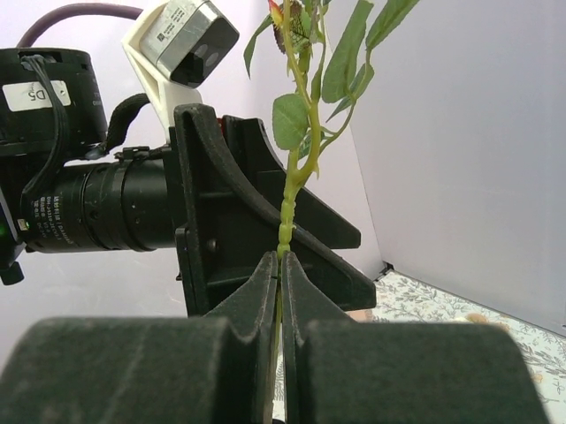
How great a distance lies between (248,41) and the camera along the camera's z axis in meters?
0.623

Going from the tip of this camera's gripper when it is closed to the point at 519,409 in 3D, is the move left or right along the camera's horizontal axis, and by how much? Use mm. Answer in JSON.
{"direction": "right", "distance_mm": 21}

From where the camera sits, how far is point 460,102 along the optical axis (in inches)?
21.97

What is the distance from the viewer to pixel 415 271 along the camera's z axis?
81.8cm

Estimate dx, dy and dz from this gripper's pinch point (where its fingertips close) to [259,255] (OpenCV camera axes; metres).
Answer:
(-0.010, -0.001, 0.012)

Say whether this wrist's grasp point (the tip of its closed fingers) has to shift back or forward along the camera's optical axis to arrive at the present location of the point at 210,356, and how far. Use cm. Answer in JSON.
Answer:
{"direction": "back", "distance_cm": 11.7}

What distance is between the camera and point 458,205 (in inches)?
25.36

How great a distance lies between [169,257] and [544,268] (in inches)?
24.88

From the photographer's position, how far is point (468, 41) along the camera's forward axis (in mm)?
508

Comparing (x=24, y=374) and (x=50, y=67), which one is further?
(x=50, y=67)

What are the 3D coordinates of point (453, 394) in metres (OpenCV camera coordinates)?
(0.015, 0.015, 0.030)

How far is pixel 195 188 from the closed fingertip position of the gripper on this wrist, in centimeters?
4.7

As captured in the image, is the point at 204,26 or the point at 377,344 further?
the point at 204,26

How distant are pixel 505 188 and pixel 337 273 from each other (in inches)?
20.64

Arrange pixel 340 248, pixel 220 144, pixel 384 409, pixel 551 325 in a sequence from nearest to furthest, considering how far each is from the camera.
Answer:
pixel 384 409 < pixel 220 144 < pixel 340 248 < pixel 551 325

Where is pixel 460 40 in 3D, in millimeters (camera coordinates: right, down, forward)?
(266, -264, 515)

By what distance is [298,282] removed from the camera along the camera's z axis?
0.106 meters

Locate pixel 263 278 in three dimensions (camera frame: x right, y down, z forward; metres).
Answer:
(-0.006, 0.020, 0.109)

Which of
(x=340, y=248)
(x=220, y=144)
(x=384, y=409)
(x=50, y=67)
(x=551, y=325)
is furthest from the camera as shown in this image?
(x=551, y=325)

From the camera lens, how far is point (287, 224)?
0.154 meters

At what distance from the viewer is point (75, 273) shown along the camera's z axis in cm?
54.1

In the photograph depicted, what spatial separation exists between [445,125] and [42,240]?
0.602 meters

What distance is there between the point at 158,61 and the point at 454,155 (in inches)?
22.44

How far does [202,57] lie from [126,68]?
16.49 inches

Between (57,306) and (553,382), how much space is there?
0.755 m

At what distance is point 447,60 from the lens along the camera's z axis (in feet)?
1.791

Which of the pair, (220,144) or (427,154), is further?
(427,154)
